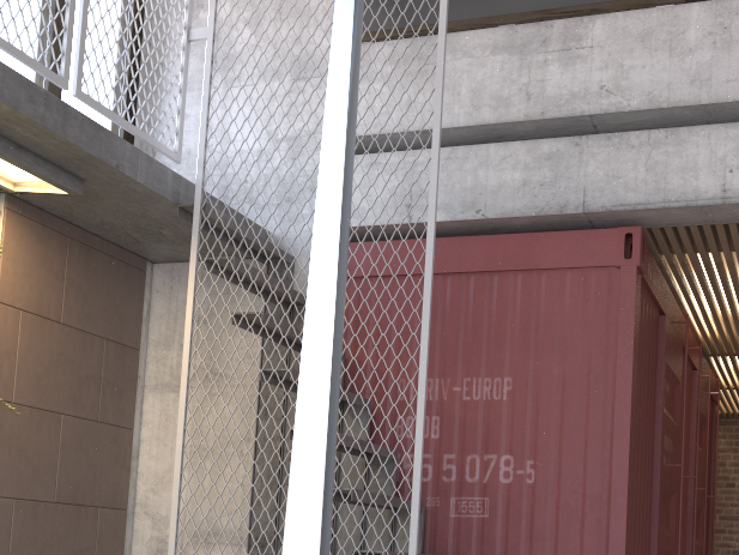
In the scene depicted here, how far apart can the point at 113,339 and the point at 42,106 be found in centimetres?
195

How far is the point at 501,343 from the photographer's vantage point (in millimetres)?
6012

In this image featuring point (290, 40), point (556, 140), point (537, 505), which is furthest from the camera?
point (290, 40)

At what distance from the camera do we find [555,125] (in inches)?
245

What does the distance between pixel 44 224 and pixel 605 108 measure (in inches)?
124

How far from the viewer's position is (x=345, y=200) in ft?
6.90

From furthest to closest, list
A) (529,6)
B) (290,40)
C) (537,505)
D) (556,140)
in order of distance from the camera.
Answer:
(290,40) → (529,6) → (556,140) → (537,505)

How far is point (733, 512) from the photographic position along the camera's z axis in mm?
12411

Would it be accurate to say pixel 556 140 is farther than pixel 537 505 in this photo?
Yes

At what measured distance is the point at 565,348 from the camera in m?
5.85

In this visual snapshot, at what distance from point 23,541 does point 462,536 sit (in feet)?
7.86

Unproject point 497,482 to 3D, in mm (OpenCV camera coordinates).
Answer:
(717, 1139, 5795)

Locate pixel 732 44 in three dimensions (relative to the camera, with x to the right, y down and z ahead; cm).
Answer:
(195, -123, 581)

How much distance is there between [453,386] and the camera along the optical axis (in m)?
6.06

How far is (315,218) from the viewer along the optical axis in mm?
2048

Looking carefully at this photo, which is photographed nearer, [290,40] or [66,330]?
[66,330]

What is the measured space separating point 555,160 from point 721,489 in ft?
26.2

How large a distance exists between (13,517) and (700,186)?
4056 millimetres

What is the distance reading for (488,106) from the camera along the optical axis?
6311 mm

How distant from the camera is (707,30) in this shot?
5893mm

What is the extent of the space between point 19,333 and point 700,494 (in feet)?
18.4

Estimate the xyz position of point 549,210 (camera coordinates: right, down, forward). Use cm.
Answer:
(101, -37, 598)

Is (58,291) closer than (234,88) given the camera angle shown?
Yes
